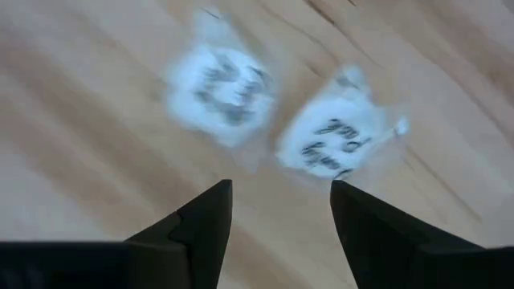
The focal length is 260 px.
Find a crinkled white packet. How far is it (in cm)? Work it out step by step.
Position in the image: (334, 133)
Edge pixels: (296, 168), (370, 100)
Apparent span = √((370 - 296)² + (168 - 100)²) = 100 px
True span ≈ 7.1 cm
Distance from the camera = focal length × true span / apparent span = 260 × 7.1 / 100 = 18.5 cm
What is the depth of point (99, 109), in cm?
22.1
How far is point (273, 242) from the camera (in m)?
0.229
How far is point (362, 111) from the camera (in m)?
0.175
